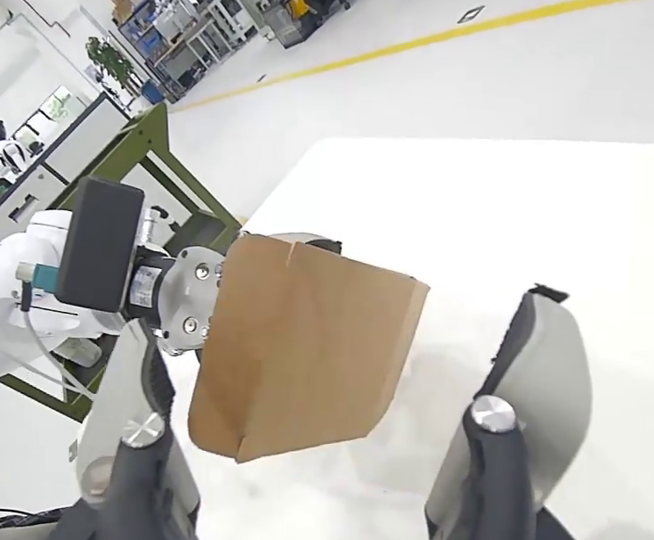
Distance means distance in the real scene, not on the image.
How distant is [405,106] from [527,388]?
88.50 inches

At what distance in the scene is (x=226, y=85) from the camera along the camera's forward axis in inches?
207.87

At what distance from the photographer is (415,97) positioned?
2.153 meters

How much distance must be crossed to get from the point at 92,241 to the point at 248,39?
22.138 feet

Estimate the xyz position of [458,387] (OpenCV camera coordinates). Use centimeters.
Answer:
(8.7, 8.2, 28.8)

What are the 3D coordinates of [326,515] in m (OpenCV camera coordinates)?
(-0.004, 0.176, 0.288)

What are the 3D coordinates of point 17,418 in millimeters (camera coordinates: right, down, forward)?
(-1961, 928, 2528)

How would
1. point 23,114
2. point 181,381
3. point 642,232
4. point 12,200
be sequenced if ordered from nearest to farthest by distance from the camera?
point 642,232
point 181,381
point 12,200
point 23,114

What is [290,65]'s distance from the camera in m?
4.088

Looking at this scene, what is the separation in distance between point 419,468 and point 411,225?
0.772ft

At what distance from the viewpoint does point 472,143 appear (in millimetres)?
443

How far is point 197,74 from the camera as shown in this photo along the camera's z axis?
6.203 m

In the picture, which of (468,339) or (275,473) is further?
(275,473)

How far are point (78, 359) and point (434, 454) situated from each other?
1250 millimetres

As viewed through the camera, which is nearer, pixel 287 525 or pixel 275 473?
pixel 287 525

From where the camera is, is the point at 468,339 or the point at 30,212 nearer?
the point at 468,339

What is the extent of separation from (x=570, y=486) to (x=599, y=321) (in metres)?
0.102

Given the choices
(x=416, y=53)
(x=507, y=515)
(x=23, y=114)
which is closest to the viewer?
(x=507, y=515)

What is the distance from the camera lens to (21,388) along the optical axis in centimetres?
99.1

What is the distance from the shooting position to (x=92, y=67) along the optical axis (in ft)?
18.744

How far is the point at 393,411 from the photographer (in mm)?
308

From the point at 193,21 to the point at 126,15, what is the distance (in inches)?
31.72

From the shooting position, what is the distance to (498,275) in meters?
0.325
